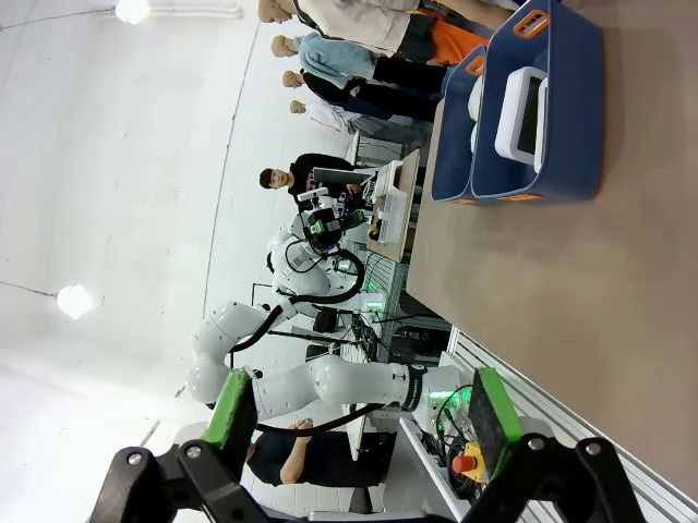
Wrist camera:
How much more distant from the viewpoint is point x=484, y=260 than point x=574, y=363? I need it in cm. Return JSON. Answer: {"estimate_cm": 30.1}
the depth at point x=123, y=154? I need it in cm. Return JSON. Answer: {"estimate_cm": 376.5}
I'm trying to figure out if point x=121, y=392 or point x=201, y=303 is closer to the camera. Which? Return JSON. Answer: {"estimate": "point x=121, y=392"}
